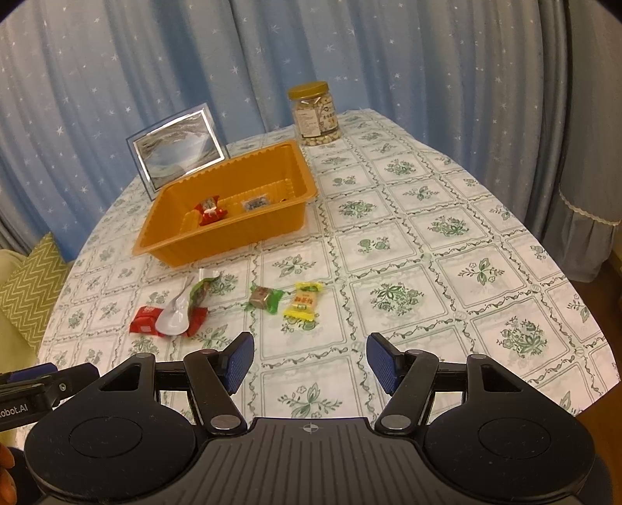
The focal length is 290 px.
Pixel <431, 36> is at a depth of 64.0 cm.
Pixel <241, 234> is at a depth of 37.9 cm.
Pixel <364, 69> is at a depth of 70.9 cm.
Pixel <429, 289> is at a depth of 27.7 cm.
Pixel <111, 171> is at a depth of 82.4 cm.
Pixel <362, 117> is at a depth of 70.1 cm.
